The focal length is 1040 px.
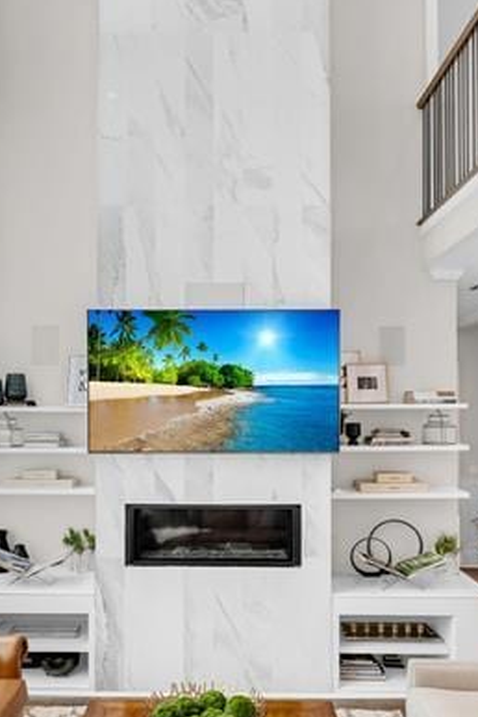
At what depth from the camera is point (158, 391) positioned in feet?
17.9

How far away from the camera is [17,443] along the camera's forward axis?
6051mm

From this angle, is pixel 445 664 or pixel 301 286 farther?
pixel 301 286

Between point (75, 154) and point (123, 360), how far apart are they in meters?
1.56

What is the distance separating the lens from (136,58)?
5.55 m

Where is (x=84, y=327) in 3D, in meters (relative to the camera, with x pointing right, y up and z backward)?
(-0.93, 0.19, -6.22)

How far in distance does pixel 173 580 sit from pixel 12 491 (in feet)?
3.45

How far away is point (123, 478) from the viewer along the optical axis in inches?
219

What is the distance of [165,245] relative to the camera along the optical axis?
556 centimetres

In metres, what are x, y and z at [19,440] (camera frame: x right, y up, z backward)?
(-1.27, -0.47, -6.05)

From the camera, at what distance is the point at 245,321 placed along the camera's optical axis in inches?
213

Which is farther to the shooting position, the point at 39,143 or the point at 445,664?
the point at 39,143

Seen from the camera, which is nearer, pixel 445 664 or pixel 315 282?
pixel 445 664

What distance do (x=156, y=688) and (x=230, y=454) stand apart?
4.04ft

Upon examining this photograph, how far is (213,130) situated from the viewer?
5553 mm

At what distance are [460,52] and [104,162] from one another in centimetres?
199

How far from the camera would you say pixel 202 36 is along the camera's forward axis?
5558 millimetres

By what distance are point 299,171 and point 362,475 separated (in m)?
1.86

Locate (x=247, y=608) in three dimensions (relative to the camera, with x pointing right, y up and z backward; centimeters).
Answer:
(4, -129, -555)

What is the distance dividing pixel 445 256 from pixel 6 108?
280 centimetres

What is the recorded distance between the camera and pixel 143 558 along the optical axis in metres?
5.55
